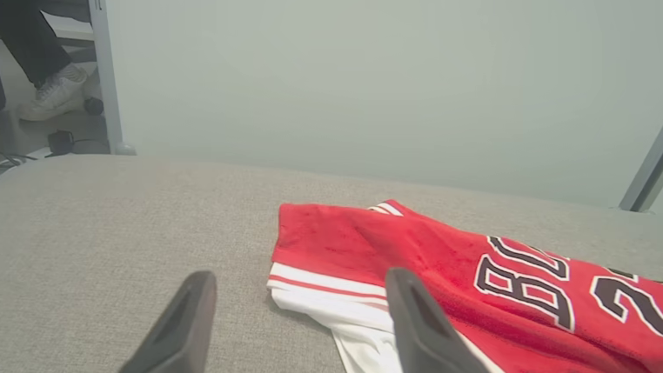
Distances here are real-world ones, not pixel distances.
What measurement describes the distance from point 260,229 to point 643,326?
27.6 cm

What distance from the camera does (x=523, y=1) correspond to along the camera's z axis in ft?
2.330

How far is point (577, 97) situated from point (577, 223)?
39.9 cm

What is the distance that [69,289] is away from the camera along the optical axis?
0.271 meters

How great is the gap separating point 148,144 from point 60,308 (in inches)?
24.42

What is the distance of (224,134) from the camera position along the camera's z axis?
2.674 ft

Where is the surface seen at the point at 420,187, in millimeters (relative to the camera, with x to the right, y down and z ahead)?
(100, 2, 496)

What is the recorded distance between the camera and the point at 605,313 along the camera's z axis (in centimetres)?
26.1

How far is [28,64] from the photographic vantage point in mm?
1553

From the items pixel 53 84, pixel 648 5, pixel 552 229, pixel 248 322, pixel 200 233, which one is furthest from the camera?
pixel 53 84

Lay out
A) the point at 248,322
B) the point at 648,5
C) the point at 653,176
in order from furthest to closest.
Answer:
1. the point at 653,176
2. the point at 648,5
3. the point at 248,322

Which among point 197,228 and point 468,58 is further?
point 468,58

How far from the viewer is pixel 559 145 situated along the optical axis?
0.809m

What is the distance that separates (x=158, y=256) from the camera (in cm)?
31.1

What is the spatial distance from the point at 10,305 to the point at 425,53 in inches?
26.56

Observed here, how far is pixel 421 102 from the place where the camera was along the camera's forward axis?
0.782 meters

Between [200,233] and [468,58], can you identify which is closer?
[200,233]

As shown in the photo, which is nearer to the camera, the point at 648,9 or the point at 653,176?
the point at 648,9

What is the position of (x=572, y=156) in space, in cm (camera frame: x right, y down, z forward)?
(44.0, -5.3, 81.8)

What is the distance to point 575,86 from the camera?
2.506 ft

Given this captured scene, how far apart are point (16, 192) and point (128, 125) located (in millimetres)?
443

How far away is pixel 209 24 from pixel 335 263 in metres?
0.591

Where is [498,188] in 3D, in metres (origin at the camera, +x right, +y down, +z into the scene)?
(0.320, 0.006, 0.848)
